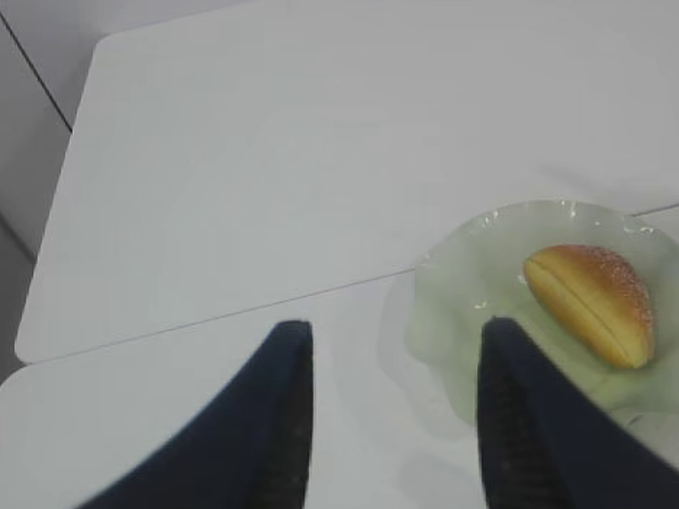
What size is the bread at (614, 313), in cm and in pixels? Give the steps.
Real size: about 10.2 cm
Endpoints: (549, 248), (652, 350)
Apparent size = sqrt((652 - 549)^2 + (350 - 248)^2) = 145 px
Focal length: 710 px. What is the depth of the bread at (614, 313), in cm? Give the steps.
Depth = focal length * real size / apparent size = 710 * 10.2 / 145 = 49.9 cm
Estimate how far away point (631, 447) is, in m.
0.08
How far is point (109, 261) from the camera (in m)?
0.72
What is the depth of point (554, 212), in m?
0.60
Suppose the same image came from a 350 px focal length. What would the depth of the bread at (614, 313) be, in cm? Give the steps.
Depth = focal length * real size / apparent size = 350 * 10.2 / 145 = 24.6 cm
